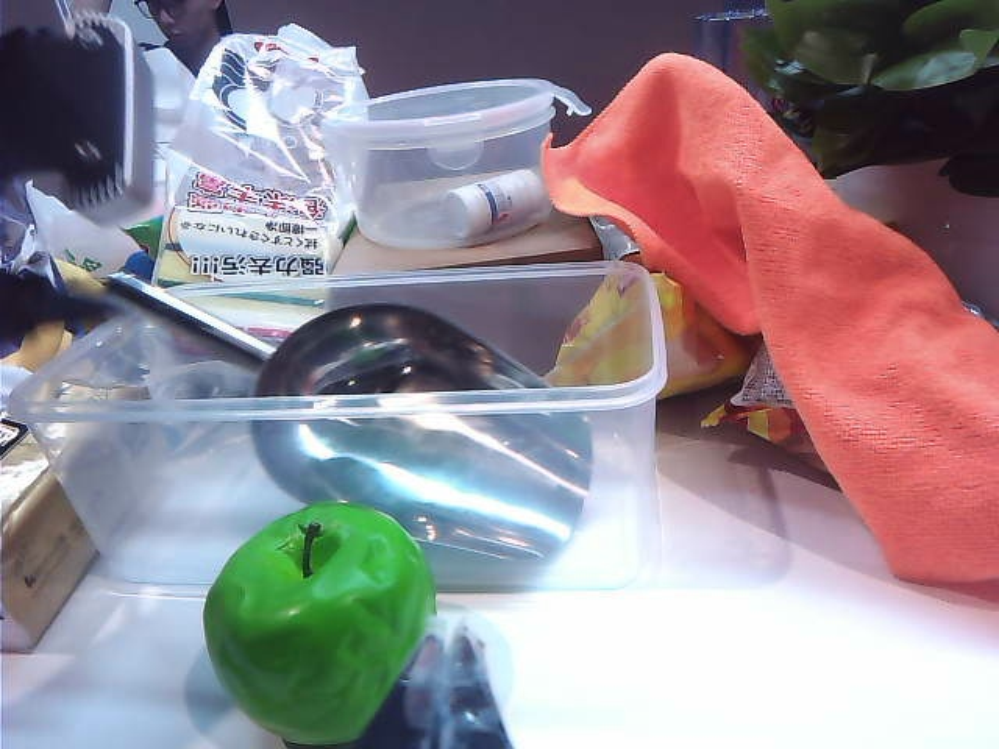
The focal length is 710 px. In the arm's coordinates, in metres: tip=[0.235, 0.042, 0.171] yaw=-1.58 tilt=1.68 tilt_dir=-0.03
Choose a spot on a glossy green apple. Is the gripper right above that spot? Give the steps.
Glossy green apple: pixel (320, 617)
Going straight down, the gripper lands: below the image
Error right in the image: about -0.067 m
Error up in the image: about 0.101 m
Image right, in the arm's axes = (cos(yaw), sin(yaw)) = (cos(-1.58), sin(-1.58)) = (-0.009, -1.000)
Image up, in the arm's axes = (-sin(yaw), cos(yaw)) = (1.000, -0.009)
Move = error right * image right + error up * image up = -0.067 * (-0.009, -1.000) + 0.101 * (1.000, -0.009) = (0.102, 0.066) m
New position = tip + move = (0.235, 0.042) + (0.102, 0.066) = (0.337, 0.108) m
Length of the move = sqrt(0.102^2 + 0.066^2) = 0.121 m
Lined up (within 0.02 m)? 0.121 >= 0.02, so no
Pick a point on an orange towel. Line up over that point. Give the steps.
Orange towel: pixel (812, 297)
Going straight down, the gripper lands: below the image
Error right in the image: about 0.131 m
Error up in the image: about 0.223 m
Image right, in the arm's axes = (cos(yaw), sin(yaw)) = (cos(-1.58), sin(-1.58)) = (-0.009, -1.000)
Image up, in the arm's axes = (-sin(yaw), cos(yaw)) = (1.000, -0.009)
Move = error right * image right + error up * image up = 0.131 * (-0.009, -1.000) + 0.223 * (1.000, -0.009) = (0.222, -0.133) m
New position = tip + move = (0.235, 0.042) + (0.222, -0.133) = (0.457, -0.091) m
Length of the move = sqrt(0.222^2 + (-0.133)^2) = 0.259 m
Lined up already (within 0.02 m)? 0.259 >= 0.02, so no
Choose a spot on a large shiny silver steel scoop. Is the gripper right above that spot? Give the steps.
Large shiny silver steel scoop: pixel (422, 443)
Going straight down, the gripper lands: below the image
Error right in the image: about -0.040 m
Error up in the image: about 0.175 m
Image right, in the arm's axes = (cos(yaw), sin(yaw)) = (cos(-1.58), sin(-1.58)) = (-0.009, -1.000)
Image up, in the arm's axes = (-sin(yaw), cos(yaw)) = (1.000, -0.009)
Move = error right * image right + error up * image up = -0.040 * (-0.009, -1.000) + 0.175 * (1.000, -0.009) = (0.175, 0.038) m
New position = tip + move = (0.235, 0.042) + (0.175, 0.038) = (0.410, 0.080) m
Length of the move = sqrt(0.175^2 + 0.038^2) = 0.179 m
Lined up (within 0.02 m)? 0.179 >= 0.02, so no
